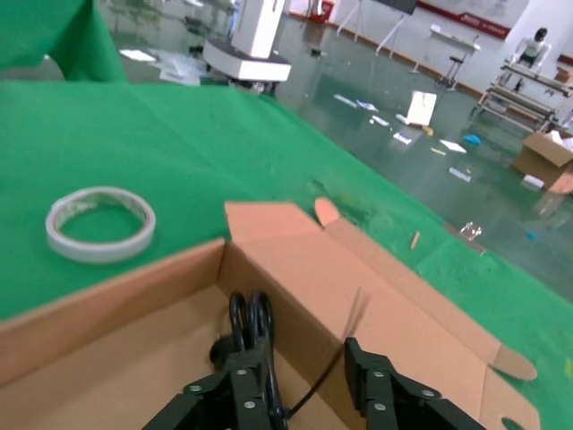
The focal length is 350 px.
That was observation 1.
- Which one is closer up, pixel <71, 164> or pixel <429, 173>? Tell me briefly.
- Pixel <71, 164>.
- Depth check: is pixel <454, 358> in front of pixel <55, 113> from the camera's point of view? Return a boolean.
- true
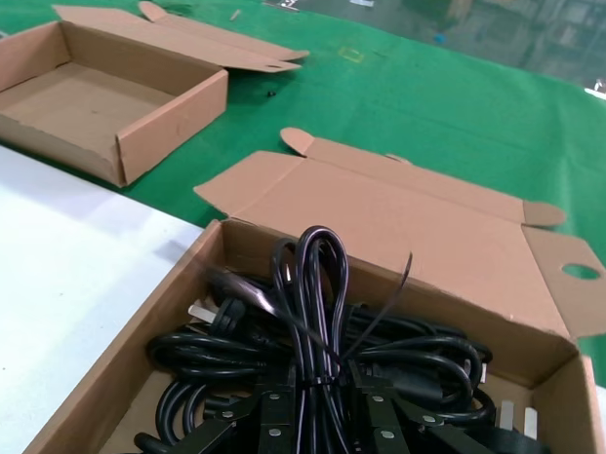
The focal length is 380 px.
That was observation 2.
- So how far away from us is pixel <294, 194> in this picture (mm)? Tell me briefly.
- Its depth is about 334 mm.
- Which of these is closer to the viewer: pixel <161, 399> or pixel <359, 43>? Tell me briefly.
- Pixel <161, 399> is in front.
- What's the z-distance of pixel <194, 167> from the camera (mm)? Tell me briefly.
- Its depth is about 394 mm.
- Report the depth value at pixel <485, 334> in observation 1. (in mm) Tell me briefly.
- Depth: 394 mm.
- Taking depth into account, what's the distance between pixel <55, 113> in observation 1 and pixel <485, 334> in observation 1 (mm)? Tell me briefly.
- It's about 607 mm.
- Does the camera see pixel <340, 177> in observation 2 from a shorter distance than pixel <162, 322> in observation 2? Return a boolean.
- false
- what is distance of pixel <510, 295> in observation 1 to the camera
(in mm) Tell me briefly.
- Depth: 476 mm.
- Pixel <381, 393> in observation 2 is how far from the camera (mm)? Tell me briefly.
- Pixel <381, 393> in observation 2 sits about 128 mm away.
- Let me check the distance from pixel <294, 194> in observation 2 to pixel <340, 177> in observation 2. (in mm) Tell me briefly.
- Somewhere around 74 mm.
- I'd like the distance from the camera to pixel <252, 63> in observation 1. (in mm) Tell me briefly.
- Depth: 2837 mm.
